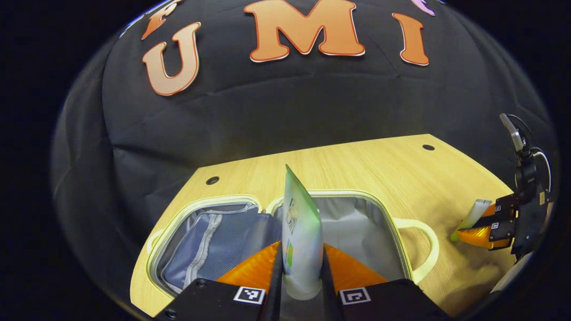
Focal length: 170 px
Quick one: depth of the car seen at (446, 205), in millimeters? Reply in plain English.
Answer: I can't spot any car.
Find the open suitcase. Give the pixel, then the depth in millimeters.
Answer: (388, 218), 238 mm
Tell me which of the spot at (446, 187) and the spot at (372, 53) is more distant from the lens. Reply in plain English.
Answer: That would be the spot at (372, 53).
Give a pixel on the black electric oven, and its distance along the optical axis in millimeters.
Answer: I can't find the black electric oven in this picture.
